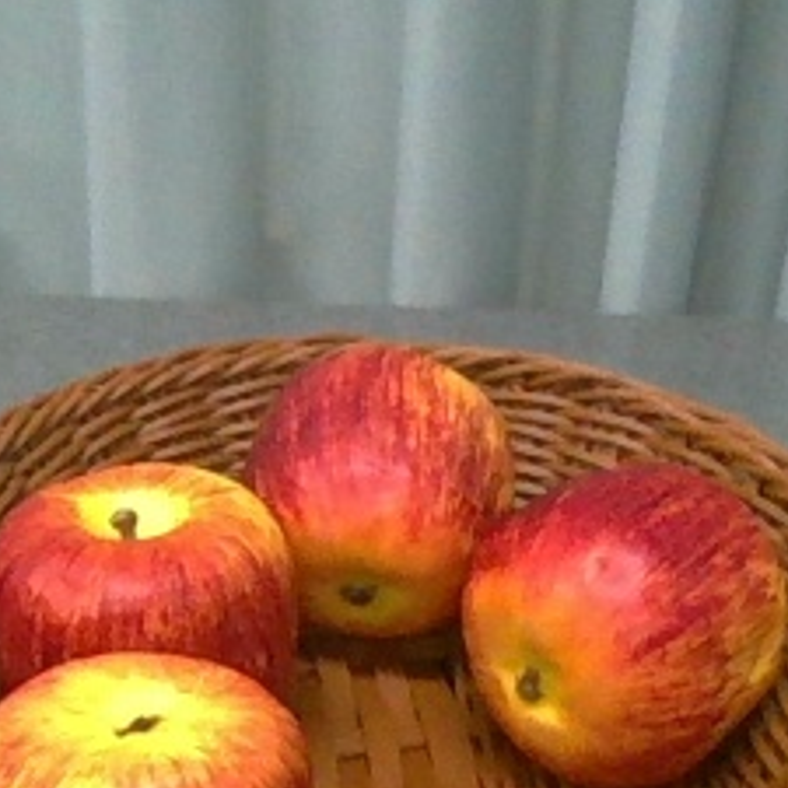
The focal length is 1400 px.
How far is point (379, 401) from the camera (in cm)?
34.9
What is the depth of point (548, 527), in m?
0.305
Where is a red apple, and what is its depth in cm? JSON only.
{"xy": [383, 450], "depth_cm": 34.2}
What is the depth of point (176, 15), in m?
0.598
